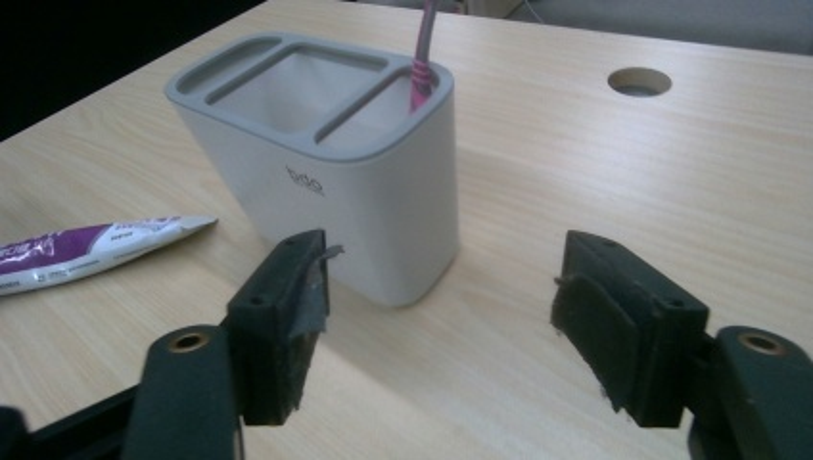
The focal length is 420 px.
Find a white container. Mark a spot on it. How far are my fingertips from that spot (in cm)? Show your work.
Where the fingertips would meet: pixel (438, 254), depth ≈ 11.2 cm
White container: pixel (334, 163), depth ≈ 15.7 cm
Forward = object depth - fingertip depth = 15.7 - 11.2 = 4.5 cm
Right of the fingertips ≈ -3.6 cm
Down from the fingertips ≈ -3.1 cm
Distance = sqrt(forward^2 + right^2 + down^2) = sqrt(4.5^2 + (-3.6)^2 + (-3.1)^2) = 6.5 cm
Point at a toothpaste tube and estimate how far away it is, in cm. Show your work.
Location: (58, 257)
Edge pixels: (100, 224), (111, 267)
Apparent span = sqrt((111 - 100)^2 + (267 - 224)^2) = 44 px
Actual span ≈ 3.1 cm
Depth = focal length * actual span / apparent span = 420 * 3.1 / 44 = 29.6 cm
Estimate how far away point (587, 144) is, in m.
0.312
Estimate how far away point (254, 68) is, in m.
0.222
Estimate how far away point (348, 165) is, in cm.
15.6
